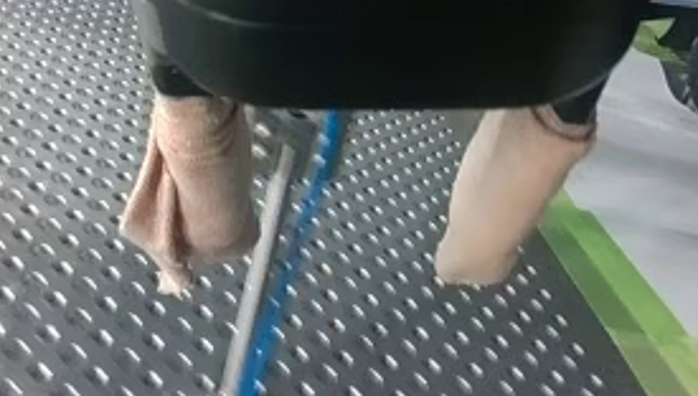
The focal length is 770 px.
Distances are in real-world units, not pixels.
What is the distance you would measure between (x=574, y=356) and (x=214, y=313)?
0.17 m

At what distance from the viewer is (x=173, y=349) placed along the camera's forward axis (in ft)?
1.00

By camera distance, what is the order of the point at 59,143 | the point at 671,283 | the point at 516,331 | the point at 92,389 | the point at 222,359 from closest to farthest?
the point at 92,389 < the point at 222,359 < the point at 516,331 < the point at 59,143 < the point at 671,283

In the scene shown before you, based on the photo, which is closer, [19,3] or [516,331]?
[516,331]

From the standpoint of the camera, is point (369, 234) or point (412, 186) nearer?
point (369, 234)

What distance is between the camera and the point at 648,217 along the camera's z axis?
1.735 feet

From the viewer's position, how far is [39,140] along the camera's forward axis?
0.41 m

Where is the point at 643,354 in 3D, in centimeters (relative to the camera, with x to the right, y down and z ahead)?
(14.4, 7.6, 38.9)

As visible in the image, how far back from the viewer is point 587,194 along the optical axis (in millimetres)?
534

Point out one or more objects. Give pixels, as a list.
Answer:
- blue cable (277, 293)
- thin metal post (265, 244)

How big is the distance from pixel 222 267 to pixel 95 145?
0.12m

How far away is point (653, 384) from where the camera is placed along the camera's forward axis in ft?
1.22

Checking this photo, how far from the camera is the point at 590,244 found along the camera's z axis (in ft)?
1.54

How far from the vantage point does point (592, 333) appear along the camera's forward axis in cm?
39.1

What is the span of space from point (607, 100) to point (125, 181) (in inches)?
19.75

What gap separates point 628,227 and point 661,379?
151 millimetres

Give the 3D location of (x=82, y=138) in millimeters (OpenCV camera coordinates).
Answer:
(-147, -33, 420)

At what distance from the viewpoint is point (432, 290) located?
38.6 cm
